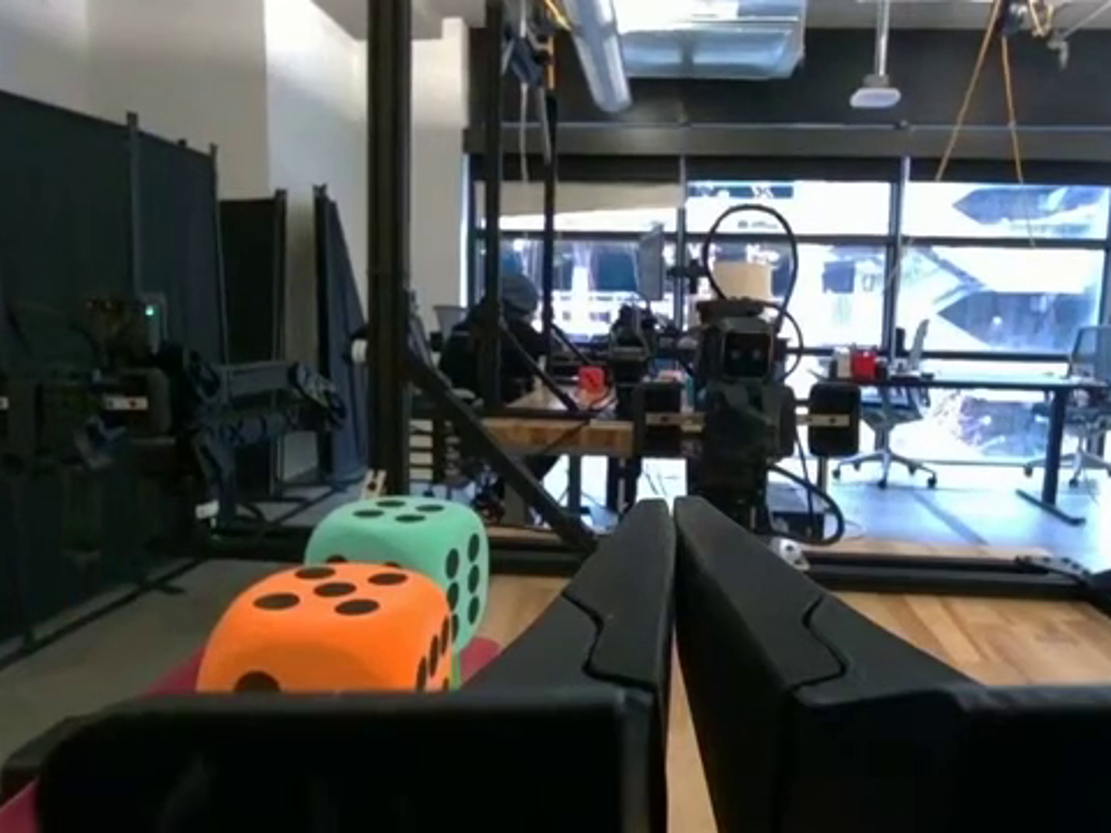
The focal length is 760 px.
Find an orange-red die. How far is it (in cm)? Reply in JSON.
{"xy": [336, 625], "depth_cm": 27.2}
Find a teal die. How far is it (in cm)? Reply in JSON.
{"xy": [415, 533], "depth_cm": 39.7}
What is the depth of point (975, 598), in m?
0.76
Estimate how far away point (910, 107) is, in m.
4.55
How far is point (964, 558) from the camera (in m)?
0.82
